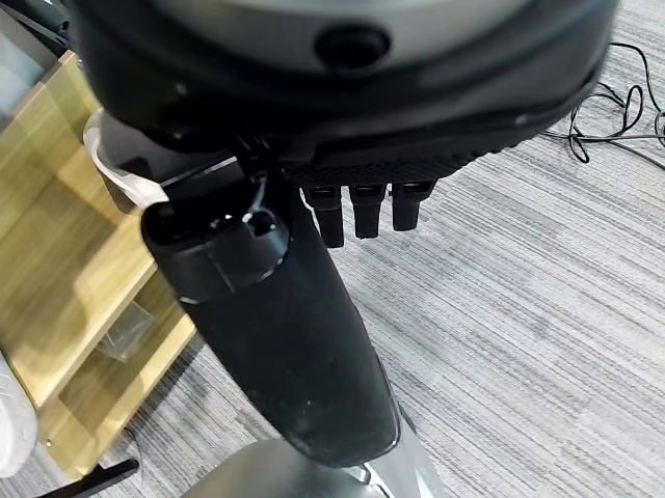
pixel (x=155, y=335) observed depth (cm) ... 53.1
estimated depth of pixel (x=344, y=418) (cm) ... 8.1
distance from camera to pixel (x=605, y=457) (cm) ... 45.9
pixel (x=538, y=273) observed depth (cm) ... 54.6
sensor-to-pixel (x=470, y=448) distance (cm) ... 49.1
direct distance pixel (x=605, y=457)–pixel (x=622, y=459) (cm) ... 2.4
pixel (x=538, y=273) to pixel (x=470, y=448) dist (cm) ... 31.0
